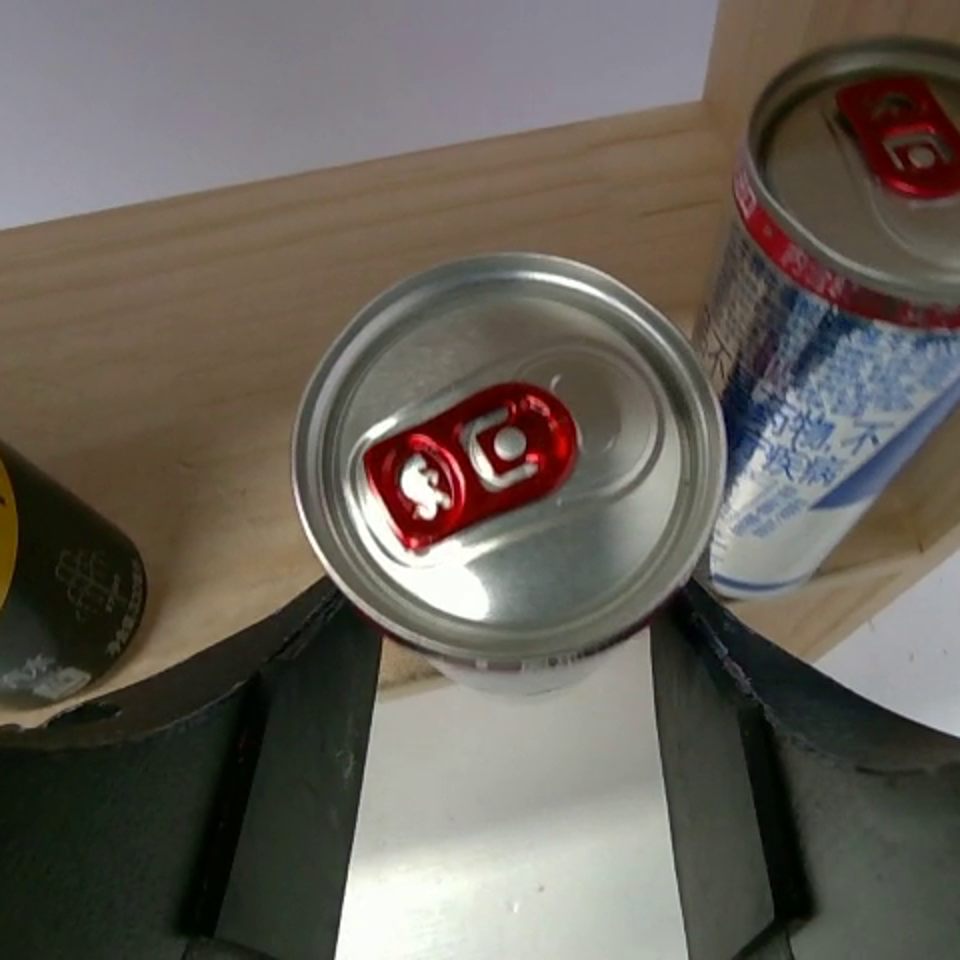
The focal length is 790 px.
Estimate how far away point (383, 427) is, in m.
0.10
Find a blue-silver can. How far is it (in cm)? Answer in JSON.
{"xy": [919, 185], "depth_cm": 10.9}
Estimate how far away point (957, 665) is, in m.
0.42
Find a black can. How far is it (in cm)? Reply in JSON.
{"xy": [29, 585], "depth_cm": 16.9}
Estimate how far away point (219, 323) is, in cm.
26.5
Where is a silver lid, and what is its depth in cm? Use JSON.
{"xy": [509, 435], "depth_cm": 9.6}
